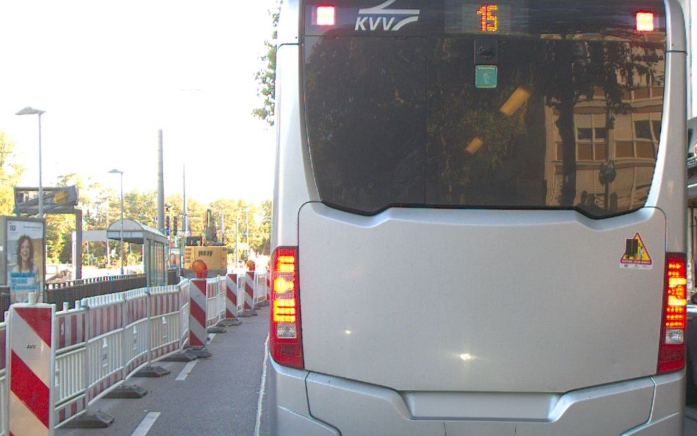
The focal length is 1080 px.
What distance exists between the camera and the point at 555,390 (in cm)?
625

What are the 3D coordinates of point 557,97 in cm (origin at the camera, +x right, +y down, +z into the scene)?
(122, -67, 628)

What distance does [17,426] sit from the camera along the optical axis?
692cm

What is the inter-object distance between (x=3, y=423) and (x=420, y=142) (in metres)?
3.35

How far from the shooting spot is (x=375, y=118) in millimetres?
6267

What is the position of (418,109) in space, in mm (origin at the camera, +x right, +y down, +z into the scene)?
(409, -603, 6286)

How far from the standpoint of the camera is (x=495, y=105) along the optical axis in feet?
20.6

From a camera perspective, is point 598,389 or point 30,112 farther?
point 30,112

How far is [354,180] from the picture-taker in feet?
20.6

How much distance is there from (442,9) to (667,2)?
134cm

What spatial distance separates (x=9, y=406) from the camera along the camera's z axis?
7008mm

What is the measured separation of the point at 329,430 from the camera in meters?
6.20

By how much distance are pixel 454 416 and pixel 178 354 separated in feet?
35.2

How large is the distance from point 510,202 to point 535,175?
22 centimetres

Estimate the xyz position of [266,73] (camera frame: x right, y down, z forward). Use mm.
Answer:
(-3242, -5444, 43025)

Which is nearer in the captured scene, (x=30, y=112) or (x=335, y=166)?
(x=335, y=166)

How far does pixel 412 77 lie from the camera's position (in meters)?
6.30

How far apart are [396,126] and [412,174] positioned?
28 centimetres

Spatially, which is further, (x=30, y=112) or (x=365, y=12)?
(x=30, y=112)

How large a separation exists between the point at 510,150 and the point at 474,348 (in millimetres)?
1125

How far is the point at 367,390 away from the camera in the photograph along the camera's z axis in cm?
622
